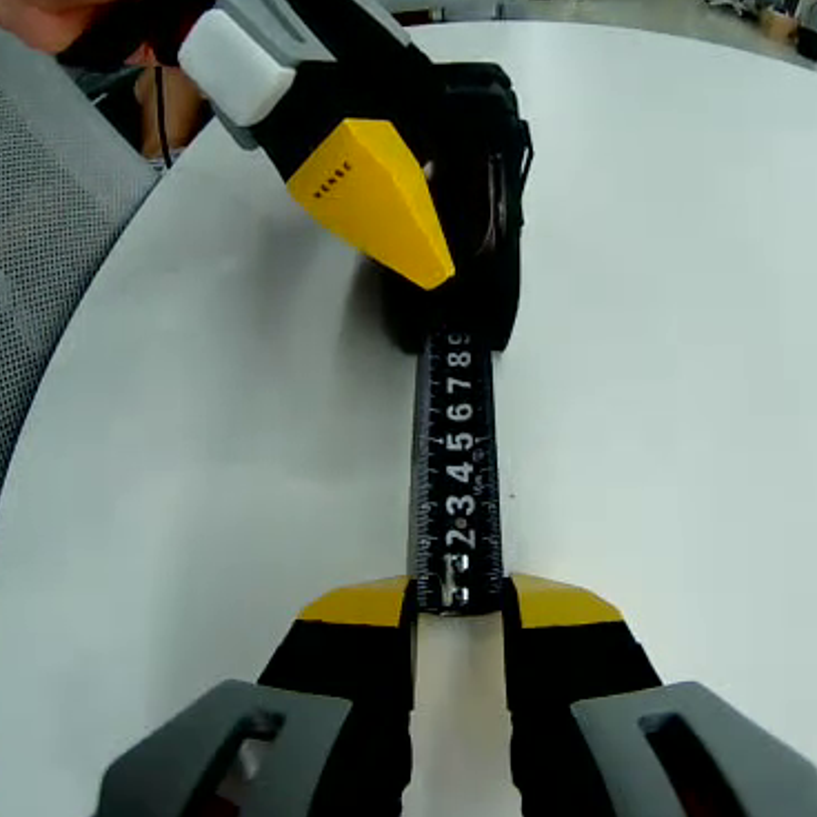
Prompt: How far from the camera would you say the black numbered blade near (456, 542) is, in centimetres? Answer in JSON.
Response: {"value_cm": 11.7}

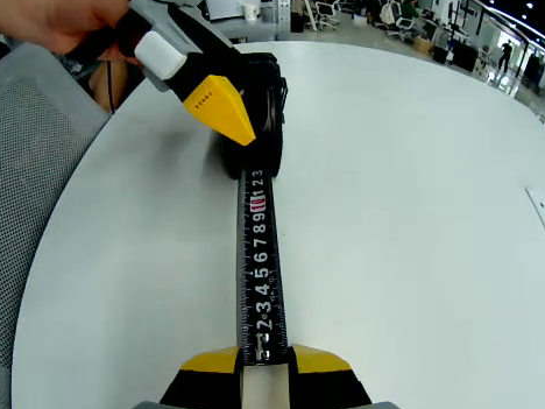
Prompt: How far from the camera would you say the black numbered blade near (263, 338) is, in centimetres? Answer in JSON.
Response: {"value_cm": 11.6}

